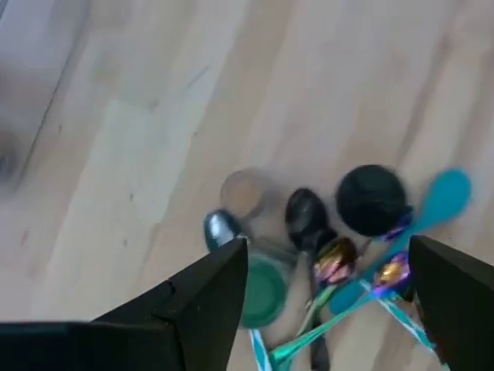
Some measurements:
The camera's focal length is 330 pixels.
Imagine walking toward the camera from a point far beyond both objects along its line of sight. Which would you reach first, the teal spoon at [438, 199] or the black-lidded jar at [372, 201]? The teal spoon.
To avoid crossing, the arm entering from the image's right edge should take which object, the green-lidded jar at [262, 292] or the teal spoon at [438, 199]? The teal spoon.
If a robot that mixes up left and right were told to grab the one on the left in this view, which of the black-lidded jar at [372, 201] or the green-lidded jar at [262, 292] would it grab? The black-lidded jar.
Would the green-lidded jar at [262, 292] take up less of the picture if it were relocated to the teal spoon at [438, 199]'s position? Yes.
